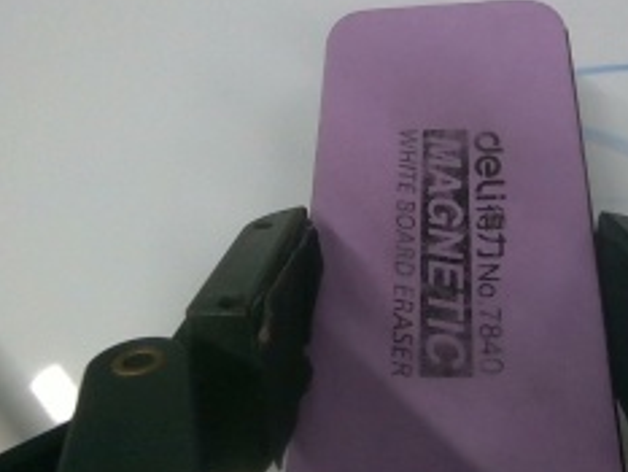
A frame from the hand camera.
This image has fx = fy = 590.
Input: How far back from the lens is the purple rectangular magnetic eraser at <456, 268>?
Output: Approx. 9 cm.
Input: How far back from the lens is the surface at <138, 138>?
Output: Approx. 17 cm.
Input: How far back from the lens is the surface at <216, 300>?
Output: Approx. 7 cm.
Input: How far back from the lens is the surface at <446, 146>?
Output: Approx. 9 cm.
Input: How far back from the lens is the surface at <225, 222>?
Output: Approx. 15 cm.
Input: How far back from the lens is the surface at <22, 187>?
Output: Approx. 17 cm.
